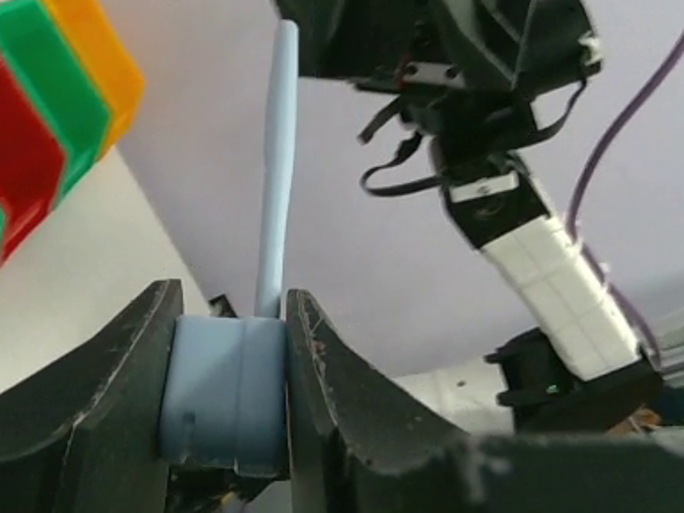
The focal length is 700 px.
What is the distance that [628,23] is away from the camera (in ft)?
2.658

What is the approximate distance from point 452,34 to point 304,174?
60.3 centimetres

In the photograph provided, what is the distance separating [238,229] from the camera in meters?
0.922

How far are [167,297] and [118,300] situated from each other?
0.630 metres

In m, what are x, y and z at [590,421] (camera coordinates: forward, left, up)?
(0.611, -0.202, -0.135)

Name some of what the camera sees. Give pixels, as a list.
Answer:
- stem [274,141]

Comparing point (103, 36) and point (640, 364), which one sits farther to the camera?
point (103, 36)

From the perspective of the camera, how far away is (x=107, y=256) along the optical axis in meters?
0.736

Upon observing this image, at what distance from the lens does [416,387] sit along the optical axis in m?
0.649

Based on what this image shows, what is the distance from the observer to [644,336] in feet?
1.961

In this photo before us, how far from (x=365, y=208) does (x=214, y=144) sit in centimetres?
21.0

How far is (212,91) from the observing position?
84.4 centimetres

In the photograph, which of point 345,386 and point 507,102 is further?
point 507,102

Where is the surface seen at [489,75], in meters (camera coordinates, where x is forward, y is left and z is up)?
(0.324, -0.066, 0.083)

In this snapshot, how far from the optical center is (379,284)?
37.56 inches

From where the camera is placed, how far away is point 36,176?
583 mm

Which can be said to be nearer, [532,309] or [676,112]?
[532,309]

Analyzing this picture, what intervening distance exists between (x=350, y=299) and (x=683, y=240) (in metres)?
0.419
